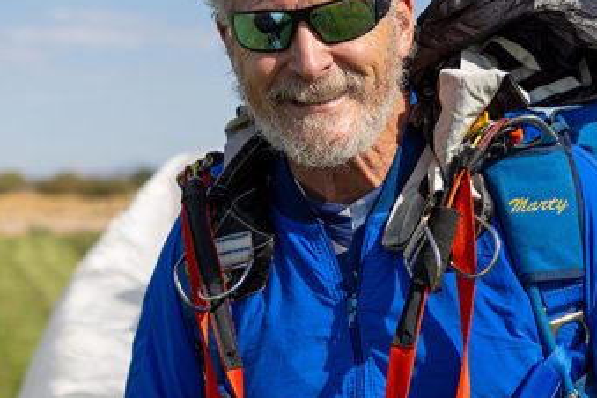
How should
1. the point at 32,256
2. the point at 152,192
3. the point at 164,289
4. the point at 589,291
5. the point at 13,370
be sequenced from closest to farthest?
the point at 589,291 → the point at 164,289 → the point at 152,192 → the point at 13,370 → the point at 32,256

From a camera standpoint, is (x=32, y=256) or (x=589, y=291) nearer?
(x=589, y=291)

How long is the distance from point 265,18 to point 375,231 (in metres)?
0.44

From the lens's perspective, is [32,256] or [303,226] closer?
[303,226]

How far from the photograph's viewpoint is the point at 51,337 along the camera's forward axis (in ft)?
13.6

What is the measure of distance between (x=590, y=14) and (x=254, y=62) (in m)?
0.64

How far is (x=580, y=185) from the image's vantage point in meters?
2.05

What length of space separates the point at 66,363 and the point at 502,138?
224cm

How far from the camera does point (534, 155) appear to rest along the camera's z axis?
2.10 m

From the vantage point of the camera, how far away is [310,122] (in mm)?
2214

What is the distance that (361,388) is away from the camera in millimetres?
2136

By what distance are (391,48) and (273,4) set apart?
0.24 metres

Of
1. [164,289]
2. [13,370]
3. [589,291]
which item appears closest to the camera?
[589,291]

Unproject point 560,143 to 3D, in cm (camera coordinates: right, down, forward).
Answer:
(45, -10, 213)

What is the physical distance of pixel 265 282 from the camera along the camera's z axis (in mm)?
2245

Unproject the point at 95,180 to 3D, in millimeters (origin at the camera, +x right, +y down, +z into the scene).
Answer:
(-10317, -938, 61540)

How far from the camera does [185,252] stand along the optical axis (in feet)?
7.60

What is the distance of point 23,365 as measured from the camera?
9.78m

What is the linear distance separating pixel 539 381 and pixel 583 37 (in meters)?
0.65

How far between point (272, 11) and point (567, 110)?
1.94ft

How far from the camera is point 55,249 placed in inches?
942

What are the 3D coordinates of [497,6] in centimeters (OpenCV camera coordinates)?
(37, -36, 231)

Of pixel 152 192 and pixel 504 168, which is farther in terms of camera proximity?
pixel 152 192
